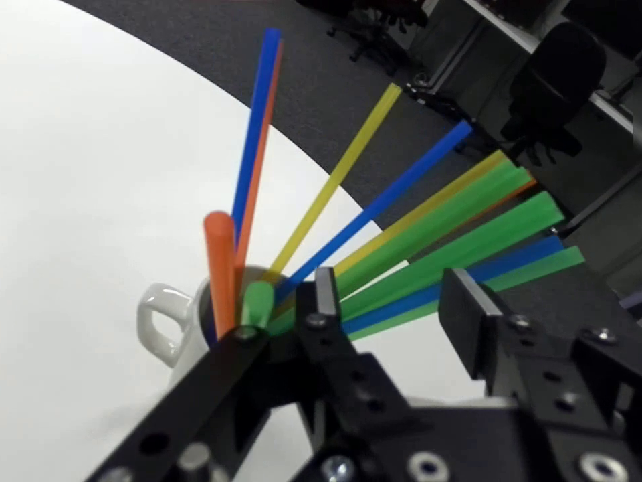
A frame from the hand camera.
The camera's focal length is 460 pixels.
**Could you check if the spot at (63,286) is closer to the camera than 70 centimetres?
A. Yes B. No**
A

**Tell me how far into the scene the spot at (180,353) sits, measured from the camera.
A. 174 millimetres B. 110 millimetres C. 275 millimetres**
C

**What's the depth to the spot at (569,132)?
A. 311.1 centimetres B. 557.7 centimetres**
A

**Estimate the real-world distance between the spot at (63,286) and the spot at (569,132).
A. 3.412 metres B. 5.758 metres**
A

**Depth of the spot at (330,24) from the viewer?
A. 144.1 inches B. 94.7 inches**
A

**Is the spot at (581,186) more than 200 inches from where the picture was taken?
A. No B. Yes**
A

